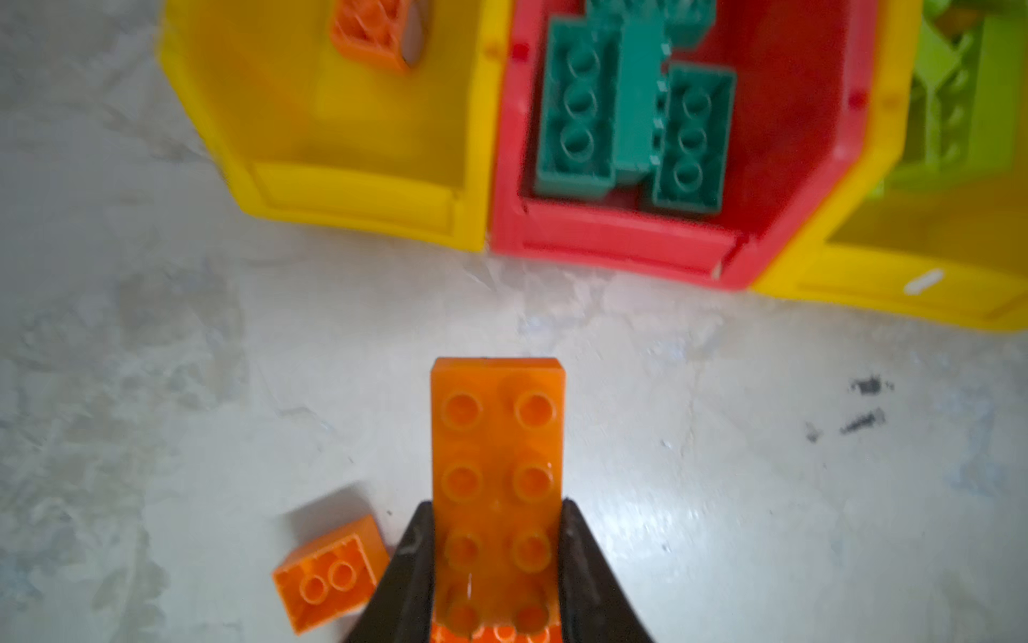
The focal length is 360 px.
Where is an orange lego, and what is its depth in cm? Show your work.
Position in the image: (498, 400)
Endpoints: (432, 498), (561, 499)
Apparent size = sqrt((561 - 432)^2 + (499 - 498)^2) = 129 px
Actual size ≈ 3.0 cm
Depth = focal length * actual size / apparent size = 360 * 3.0 / 129 = 8.4 cm
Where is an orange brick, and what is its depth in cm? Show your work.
Position in the image: (380, 30)
Endpoints: (330, 35), (426, 35)
Apparent size = 426 - 330 = 96 px
Actual size ≈ 4.9 cm
Depth = focal length * actual size / apparent size = 360 * 4.9 / 96 = 18.4 cm
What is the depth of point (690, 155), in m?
0.17
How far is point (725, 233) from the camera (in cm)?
15.0
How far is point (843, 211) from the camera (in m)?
0.13
